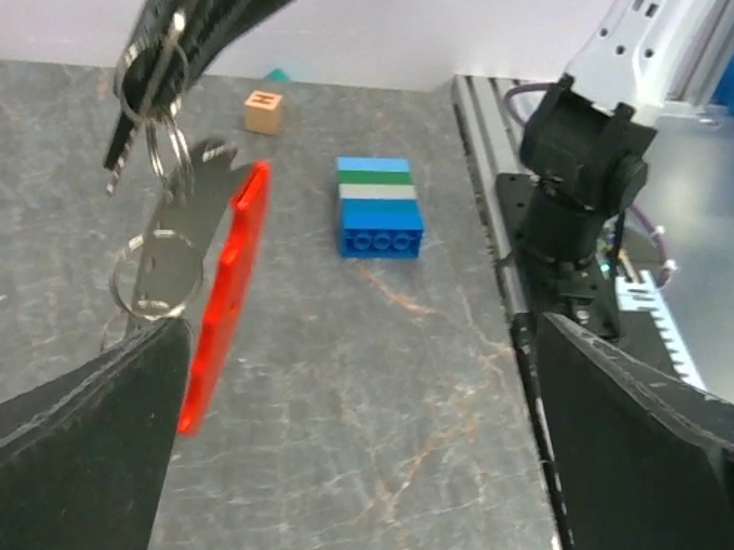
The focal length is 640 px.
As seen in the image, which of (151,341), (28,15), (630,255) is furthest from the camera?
(28,15)

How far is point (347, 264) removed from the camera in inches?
20.33

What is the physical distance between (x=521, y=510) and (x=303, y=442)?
137 millimetres

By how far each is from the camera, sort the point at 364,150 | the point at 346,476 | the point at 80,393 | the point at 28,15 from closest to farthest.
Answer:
the point at 80,393 < the point at 346,476 < the point at 364,150 < the point at 28,15

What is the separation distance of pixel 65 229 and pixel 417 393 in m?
0.31

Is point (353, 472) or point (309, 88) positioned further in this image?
point (309, 88)

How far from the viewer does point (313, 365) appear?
442 mm

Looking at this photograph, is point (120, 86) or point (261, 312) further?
point (261, 312)

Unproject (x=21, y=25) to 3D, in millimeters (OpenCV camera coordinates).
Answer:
(-390, -281, 708)

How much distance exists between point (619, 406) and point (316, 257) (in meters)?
0.43

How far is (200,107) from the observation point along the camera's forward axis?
0.66 meters

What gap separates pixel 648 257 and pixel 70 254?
478mm

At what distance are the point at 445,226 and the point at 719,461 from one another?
1.629ft

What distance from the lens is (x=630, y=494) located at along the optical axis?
9.7cm

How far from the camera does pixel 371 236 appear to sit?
0.51 meters

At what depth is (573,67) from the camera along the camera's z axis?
0.44 metres

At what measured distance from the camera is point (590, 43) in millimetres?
428

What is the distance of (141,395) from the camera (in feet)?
0.39

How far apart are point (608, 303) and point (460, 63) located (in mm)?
381

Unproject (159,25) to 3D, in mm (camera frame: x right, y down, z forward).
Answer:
(-45, -55, 138)

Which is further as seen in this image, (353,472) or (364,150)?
(364,150)

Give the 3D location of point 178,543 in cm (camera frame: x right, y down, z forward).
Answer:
(-10.1, 14.4, 35.0)

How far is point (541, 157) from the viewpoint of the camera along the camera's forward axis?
0.46m
